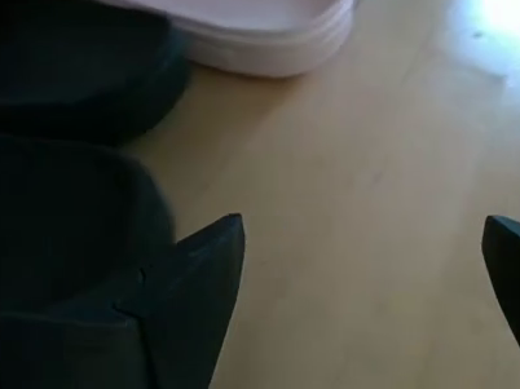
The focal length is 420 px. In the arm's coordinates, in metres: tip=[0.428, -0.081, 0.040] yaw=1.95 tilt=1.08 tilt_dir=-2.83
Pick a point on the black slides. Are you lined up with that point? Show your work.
Black slides: at (14, 185)
Where the gripper would land if it went straight down: (326, 308)
Gap right in the picture ≈ -0.111 m
Gap up in the picture ≈ 0.030 m
Picture right, in the arm's axes = (cos(yaw), sin(yaw)) = (cos(1.95), sin(1.95)) = (-0.370, 0.929)
Picture up, in the arm's axes = (-sin(yaw), cos(yaw)) = (-0.929, -0.370)
Move = gap right × picture right + gap up × picture up = -0.111 × (-0.370, 0.929) + 0.030 × (-0.929, -0.370) = (0.013, -0.114) m
New position = tip + move = (0.428, -0.081) + (0.013, -0.114) = (0.441, -0.195) m
Length of the move = √(0.013² + (-0.114)²) = 0.115 m
Lined up (within 0.02 m)? 0.115 ≥ 0.02, so no
